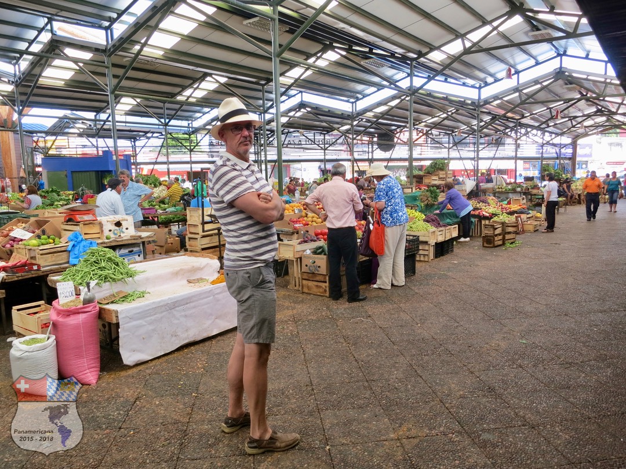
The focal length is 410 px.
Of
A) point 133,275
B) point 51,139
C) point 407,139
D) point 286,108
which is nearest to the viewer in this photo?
point 133,275

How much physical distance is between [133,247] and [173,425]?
146 inches

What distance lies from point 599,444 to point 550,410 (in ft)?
1.31

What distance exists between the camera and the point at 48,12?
9.05 metres

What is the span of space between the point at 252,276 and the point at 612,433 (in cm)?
242

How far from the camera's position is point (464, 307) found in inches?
205

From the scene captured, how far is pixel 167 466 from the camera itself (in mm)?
2367

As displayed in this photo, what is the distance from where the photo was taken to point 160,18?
8.35 m

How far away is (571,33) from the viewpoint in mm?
9938

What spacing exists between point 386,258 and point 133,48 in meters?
9.02

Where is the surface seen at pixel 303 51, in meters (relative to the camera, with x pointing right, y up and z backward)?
(-0.28, 5.45, -12.16)

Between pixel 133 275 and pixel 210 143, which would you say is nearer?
pixel 133 275

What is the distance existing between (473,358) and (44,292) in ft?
15.7

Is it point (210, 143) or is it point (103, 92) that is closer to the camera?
point (103, 92)

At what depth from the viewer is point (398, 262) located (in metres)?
6.33

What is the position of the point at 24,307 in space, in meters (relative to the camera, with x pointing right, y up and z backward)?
(-2.91, -0.73, -4.12)

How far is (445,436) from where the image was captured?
2.57m

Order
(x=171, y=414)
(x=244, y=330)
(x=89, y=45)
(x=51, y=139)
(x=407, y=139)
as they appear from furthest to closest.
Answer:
(x=407, y=139) → (x=51, y=139) → (x=89, y=45) → (x=171, y=414) → (x=244, y=330)

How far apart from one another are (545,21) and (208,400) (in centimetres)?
1181

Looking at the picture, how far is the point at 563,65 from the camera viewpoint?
15.7 metres

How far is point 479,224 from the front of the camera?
11203 millimetres

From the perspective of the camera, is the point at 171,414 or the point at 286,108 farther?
the point at 286,108

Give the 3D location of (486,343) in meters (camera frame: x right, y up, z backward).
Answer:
(1.71, -1.08, -4.04)
